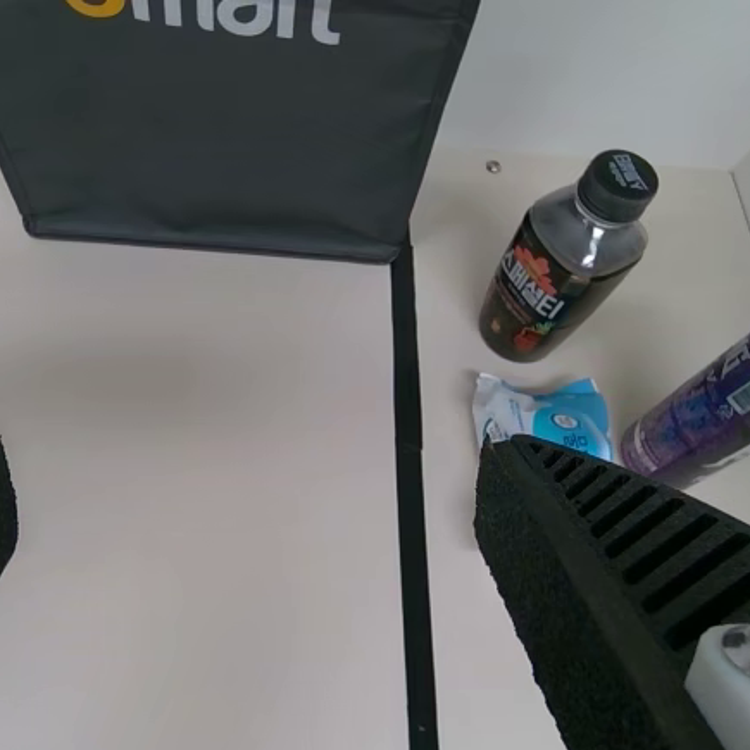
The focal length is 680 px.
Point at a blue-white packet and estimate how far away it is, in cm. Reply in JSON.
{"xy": [545, 416], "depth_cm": 43.0}
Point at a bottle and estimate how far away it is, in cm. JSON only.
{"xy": [562, 257], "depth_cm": 40.9}
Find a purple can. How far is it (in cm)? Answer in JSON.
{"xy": [733, 406], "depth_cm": 37.9}
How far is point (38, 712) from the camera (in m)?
0.388
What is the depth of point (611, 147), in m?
0.601
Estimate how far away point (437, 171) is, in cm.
58.9
